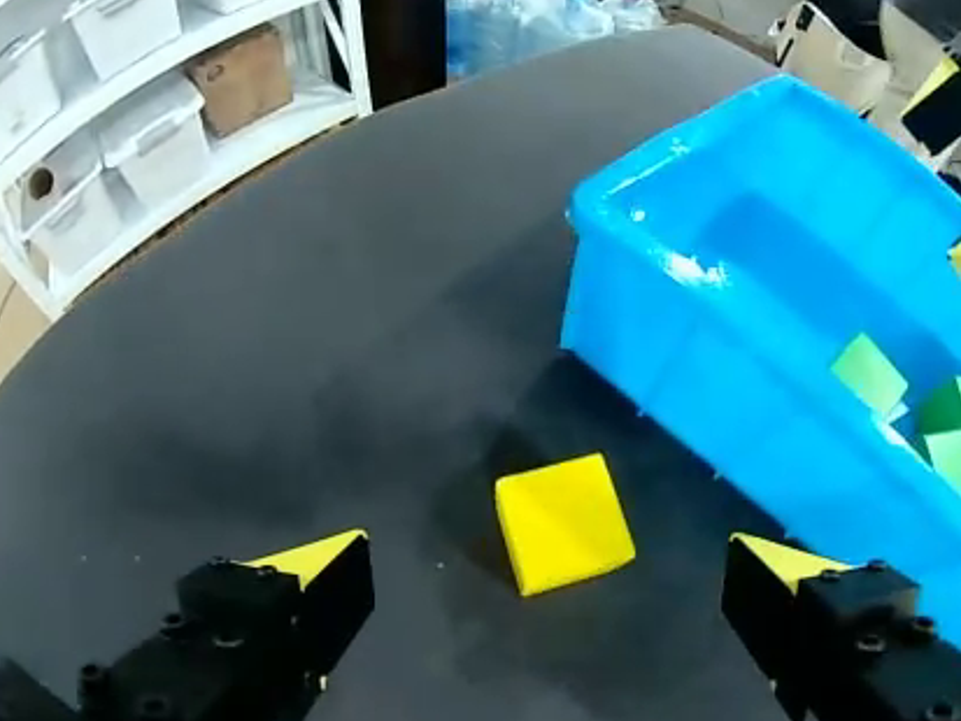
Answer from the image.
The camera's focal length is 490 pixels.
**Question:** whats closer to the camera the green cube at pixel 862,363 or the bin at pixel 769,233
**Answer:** green cube

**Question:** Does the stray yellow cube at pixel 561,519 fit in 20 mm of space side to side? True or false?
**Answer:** false

